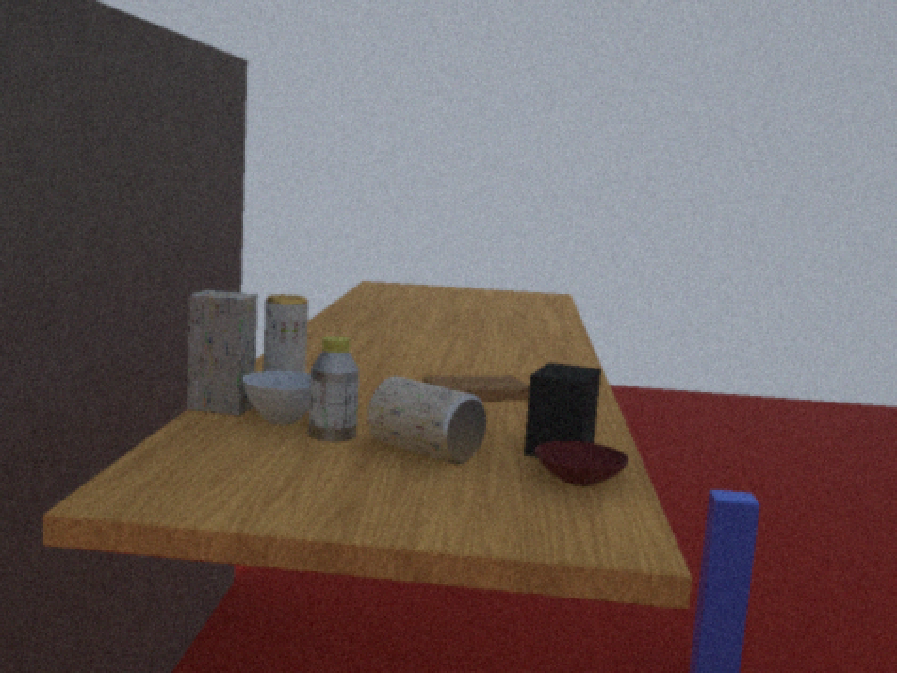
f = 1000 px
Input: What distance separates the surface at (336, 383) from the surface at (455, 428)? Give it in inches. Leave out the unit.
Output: 6
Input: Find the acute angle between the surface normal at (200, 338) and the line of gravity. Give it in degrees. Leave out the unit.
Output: 90
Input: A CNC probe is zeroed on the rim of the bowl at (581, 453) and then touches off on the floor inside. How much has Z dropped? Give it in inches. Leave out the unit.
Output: 1
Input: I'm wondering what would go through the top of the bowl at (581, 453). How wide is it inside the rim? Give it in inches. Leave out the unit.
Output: 4
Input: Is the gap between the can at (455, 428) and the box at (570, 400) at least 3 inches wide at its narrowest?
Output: No
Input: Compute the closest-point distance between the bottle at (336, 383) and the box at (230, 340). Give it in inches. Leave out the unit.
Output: 4
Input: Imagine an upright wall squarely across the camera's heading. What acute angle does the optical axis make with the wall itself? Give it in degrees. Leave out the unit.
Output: 80
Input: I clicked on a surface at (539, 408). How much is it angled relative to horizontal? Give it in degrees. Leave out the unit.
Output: 90
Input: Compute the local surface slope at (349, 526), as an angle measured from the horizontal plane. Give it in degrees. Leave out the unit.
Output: 0
